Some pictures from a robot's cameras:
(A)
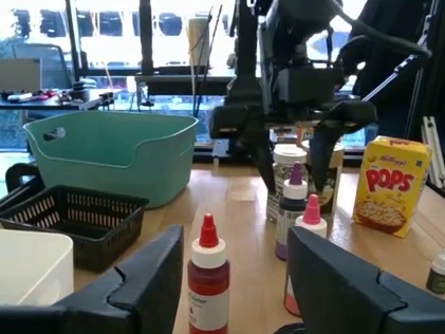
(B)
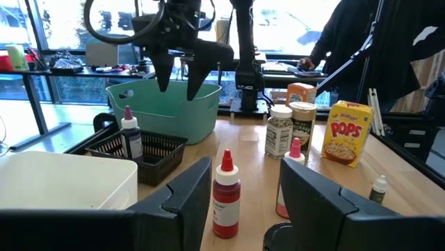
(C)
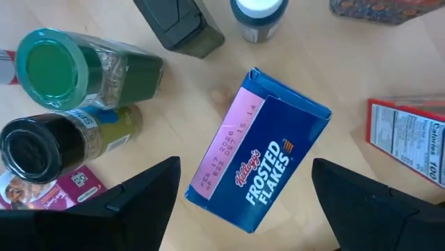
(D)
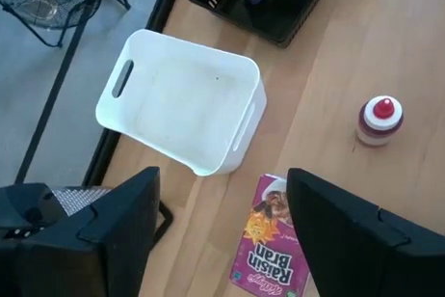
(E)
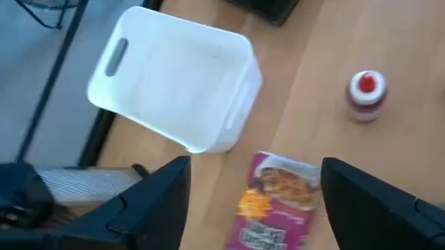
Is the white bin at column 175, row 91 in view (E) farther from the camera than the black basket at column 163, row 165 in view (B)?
Yes
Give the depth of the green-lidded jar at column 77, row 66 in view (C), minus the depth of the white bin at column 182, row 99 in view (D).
-33 cm
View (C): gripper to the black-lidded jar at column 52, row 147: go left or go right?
Left
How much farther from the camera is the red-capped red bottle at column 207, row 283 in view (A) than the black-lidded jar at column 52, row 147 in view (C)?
13 cm
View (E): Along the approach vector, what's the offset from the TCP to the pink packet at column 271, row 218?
18 cm
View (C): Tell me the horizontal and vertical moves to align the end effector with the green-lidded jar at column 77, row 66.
9 cm left, 5 cm up
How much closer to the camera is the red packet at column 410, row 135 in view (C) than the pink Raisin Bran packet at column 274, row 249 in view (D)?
18 cm
